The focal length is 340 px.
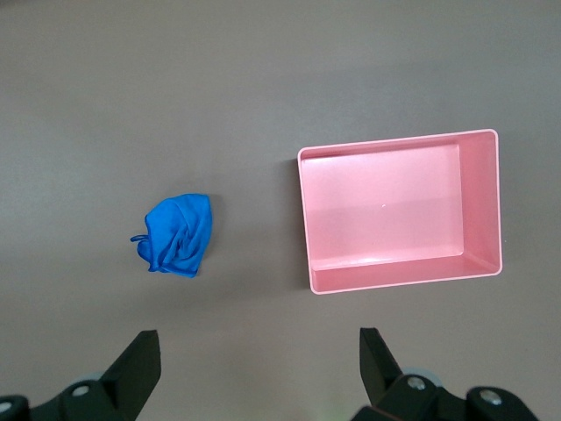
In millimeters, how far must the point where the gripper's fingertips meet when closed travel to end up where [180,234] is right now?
473

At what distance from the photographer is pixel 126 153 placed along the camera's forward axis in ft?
2.07

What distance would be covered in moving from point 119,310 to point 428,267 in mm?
598

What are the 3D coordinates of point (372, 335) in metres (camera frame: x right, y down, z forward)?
(0.037, 0.051, 0.140)

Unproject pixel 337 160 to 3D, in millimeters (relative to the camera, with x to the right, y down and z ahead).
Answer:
(102, -96, 629)

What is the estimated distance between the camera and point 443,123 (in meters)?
0.62

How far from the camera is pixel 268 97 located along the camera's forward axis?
24.22 inches

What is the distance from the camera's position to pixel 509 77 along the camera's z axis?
610 millimetres

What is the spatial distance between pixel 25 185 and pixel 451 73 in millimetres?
819

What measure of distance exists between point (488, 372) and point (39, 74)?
103.8 cm

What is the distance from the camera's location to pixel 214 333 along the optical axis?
67.5 cm

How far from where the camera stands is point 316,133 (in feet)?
2.04

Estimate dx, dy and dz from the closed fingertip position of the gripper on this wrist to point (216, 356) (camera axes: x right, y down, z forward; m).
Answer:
(-0.122, 0.232, 0.517)

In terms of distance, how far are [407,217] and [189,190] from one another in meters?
0.41

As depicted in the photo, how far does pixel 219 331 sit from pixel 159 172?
0.33 metres

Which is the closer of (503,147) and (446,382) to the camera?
(503,147)

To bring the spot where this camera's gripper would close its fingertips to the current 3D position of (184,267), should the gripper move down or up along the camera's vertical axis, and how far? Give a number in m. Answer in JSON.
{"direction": "down", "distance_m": 0.044}

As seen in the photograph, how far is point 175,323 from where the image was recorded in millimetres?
672

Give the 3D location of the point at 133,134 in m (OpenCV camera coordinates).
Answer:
(-0.276, -0.143, 0.625)

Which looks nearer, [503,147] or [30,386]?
[503,147]

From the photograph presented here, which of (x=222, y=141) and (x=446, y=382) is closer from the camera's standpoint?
(x=222, y=141)

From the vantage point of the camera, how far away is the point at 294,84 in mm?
612

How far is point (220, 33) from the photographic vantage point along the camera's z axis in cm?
60.1

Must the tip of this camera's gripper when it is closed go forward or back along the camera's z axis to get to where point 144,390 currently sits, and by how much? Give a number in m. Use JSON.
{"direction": "back", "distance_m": 0.031}

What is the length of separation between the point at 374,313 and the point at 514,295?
279 mm
